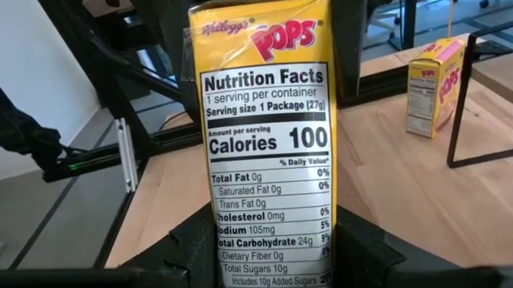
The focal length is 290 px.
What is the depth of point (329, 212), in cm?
8.1
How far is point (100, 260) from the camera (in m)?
0.457
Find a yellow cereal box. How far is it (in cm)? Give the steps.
Position in the image: (263, 41)
Edge pixels: (207, 162), (336, 155)
Apparent size = √((336 − 207)² + (162 − 155)²) = 129 px
Real size ≈ 3.7 cm
Depth = focal length × real size ÷ apparent size = 290 × 3.7 ÷ 129 = 8.3 cm
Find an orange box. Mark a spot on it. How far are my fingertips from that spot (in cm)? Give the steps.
Where the fingertips would meet: at (272, 208), depth ≈ 10.9 cm
Orange box: at (434, 69), depth ≈ 38.0 cm
Forward = object depth − fingertip depth = 38.0 − 10.9 = 27.1 cm
Right of the fingertips ≈ 24.4 cm
Down from the fingertips ≈ -14.0 cm
Total distance = √(forward² + right² + down²) = √(27.1² + 24.4² + (-14.0)²) = 39.1 cm
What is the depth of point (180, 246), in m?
0.067
